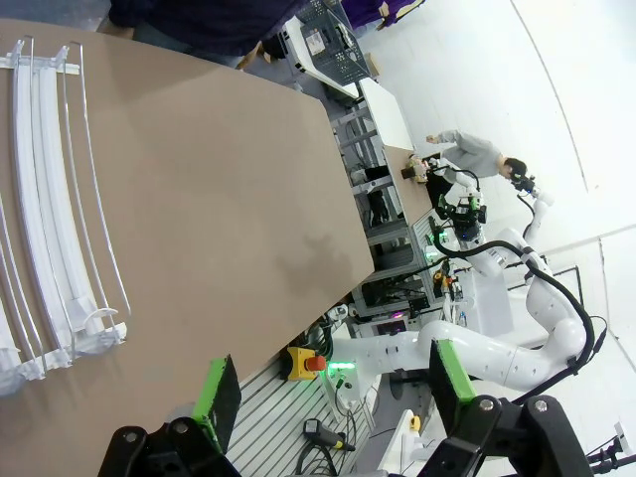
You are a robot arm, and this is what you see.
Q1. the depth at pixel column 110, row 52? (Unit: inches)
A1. Close to 16.7 in.

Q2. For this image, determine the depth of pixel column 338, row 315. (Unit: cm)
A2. Roughly 112.3 cm from the viewpoint.

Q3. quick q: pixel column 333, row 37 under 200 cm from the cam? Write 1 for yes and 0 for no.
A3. 1

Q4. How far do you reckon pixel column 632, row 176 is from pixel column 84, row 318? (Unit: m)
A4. 4.868 m

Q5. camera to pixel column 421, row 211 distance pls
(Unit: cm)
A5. The camera is 299.0 cm from pixel column 421, row 211.

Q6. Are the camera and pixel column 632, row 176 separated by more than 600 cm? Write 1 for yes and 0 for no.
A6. 0

